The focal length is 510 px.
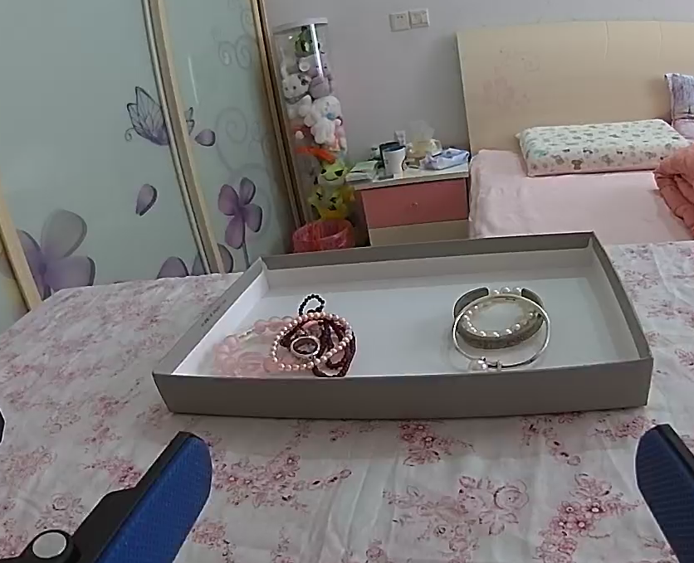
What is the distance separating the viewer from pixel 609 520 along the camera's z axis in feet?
0.652

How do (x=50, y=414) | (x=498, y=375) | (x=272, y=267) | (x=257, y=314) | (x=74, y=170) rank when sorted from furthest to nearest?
(x=74, y=170)
(x=272, y=267)
(x=257, y=314)
(x=50, y=414)
(x=498, y=375)

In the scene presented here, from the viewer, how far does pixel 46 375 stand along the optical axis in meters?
0.458

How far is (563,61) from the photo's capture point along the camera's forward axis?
76.50 inches

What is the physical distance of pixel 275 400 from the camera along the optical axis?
1.055ft

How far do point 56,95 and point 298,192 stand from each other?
1.566 metres

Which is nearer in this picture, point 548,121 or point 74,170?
point 74,170

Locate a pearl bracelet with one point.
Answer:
(501, 329)

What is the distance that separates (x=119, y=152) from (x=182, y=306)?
3.456 ft

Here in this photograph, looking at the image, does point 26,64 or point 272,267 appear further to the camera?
point 26,64

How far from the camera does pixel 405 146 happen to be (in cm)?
221.5

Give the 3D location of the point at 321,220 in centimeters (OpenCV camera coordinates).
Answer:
(-11.8, -27.5, 232.8)

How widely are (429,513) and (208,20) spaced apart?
204.7cm

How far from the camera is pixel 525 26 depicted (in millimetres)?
1934

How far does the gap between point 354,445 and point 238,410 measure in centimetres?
8.9

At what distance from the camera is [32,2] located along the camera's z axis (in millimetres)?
987

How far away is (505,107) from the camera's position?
2.089m

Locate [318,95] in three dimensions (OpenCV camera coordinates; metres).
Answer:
(-0.142, -0.813, 2.155)

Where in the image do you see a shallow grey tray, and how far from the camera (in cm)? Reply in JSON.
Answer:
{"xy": [402, 400], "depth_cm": 29.5}
